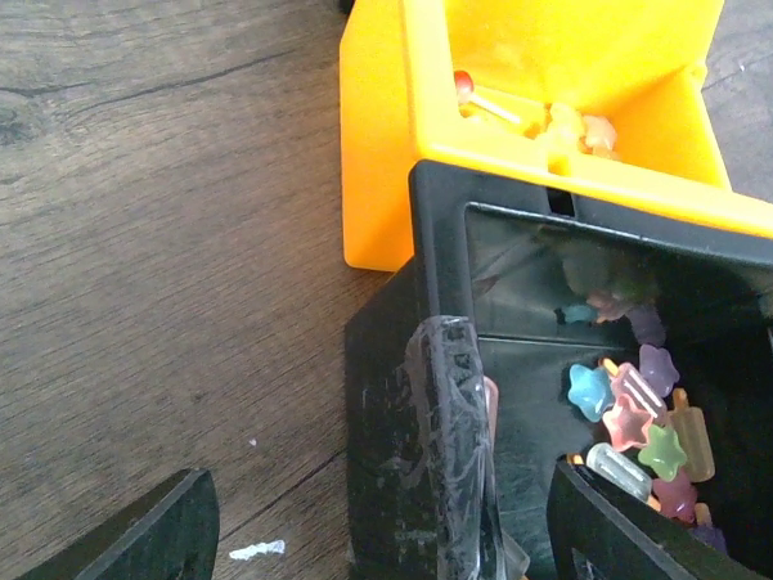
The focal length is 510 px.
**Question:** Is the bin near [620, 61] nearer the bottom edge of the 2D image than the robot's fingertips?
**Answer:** no

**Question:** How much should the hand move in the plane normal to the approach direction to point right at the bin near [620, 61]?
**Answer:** right 0.106 meters, up 0.080 meters

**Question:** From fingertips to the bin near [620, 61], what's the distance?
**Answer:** about 0.221 meters

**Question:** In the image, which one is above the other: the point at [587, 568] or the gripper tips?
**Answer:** the gripper tips

